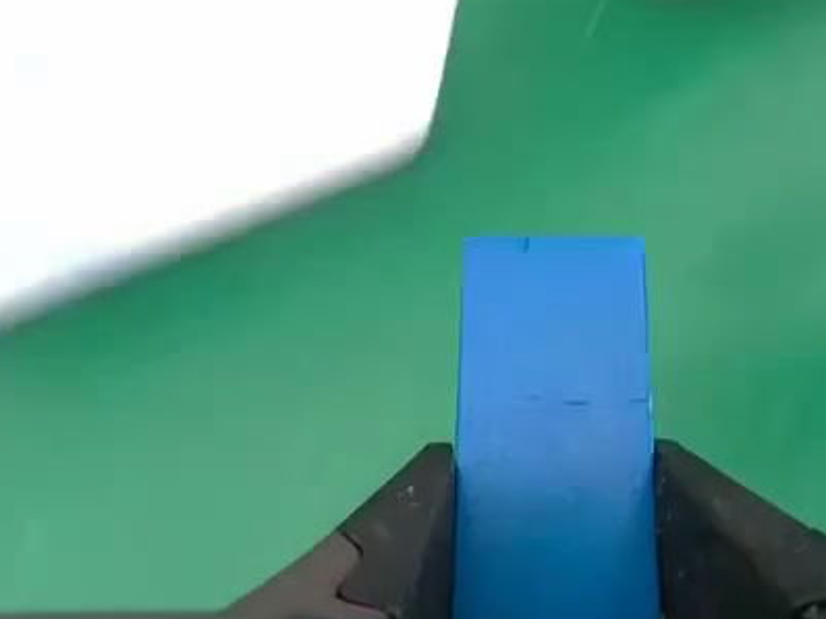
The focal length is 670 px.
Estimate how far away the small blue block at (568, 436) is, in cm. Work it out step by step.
Actual span ≈ 2.8 cm
Edge pixels: (457, 436), (652, 436)
Span in the image = 652 - 457 = 195 px
Distance from the camera = focal length * actual span / span in the image = 670 * 2.8 / 195 = 9.6 cm
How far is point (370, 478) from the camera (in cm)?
19.5
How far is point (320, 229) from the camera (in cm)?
22.3
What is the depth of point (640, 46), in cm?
26.7
